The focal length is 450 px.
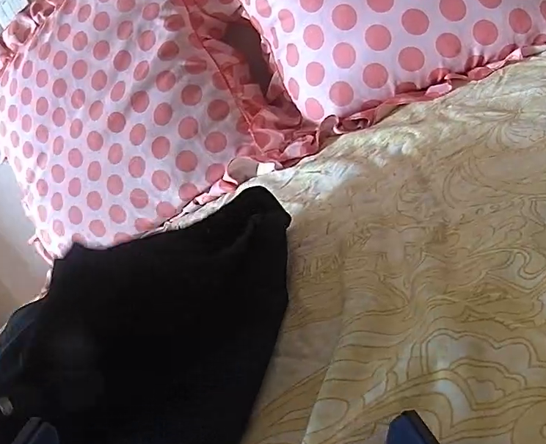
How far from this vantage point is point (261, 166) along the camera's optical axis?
1.704ft

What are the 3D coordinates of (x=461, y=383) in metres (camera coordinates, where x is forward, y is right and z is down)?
(0.127, 0.061, 0.048)

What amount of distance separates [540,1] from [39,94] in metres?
0.677

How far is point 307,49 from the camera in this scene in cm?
49.2

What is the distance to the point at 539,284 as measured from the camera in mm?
145

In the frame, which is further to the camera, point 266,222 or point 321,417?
point 266,222

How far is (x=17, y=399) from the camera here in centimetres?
13.5

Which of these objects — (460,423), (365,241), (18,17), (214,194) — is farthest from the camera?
(18,17)

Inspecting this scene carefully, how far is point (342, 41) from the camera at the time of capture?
0.462 meters

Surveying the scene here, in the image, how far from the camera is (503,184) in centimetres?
22.1

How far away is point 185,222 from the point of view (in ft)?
1.821

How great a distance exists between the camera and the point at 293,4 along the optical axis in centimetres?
46.9

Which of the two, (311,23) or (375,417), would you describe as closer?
(375,417)

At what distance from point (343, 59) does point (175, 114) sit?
223mm

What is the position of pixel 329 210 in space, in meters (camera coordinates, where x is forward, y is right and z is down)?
(0.326, 0.040, -0.008)

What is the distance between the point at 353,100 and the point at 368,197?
0.732 feet

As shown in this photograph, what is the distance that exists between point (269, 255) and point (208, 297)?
0.191 ft

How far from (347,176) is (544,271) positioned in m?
0.217

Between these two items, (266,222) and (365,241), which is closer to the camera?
(365,241)

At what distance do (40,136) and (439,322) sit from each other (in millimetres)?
650

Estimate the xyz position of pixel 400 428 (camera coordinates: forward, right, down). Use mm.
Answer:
(100, 33, 49)

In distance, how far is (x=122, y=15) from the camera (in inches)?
21.82

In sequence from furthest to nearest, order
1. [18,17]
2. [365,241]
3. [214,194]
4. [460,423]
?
[18,17] > [214,194] > [365,241] > [460,423]
